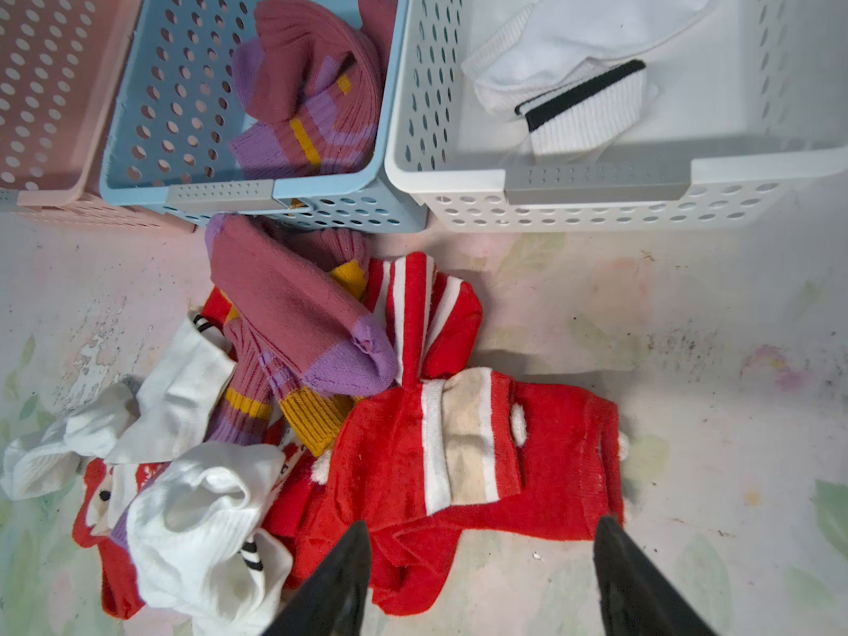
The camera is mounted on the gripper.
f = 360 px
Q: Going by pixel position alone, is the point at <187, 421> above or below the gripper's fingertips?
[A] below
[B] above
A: [B] above
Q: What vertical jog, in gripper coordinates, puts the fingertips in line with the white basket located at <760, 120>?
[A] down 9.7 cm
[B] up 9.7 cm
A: [B] up 9.7 cm
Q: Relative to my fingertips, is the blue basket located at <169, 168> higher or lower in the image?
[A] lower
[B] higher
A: [B] higher
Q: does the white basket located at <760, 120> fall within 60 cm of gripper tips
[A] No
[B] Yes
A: [B] Yes
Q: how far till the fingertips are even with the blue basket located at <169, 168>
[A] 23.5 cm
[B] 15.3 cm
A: [A] 23.5 cm
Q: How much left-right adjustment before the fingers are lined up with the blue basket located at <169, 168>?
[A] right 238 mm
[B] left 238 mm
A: [B] left 238 mm
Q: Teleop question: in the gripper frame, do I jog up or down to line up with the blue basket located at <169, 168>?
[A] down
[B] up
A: [B] up
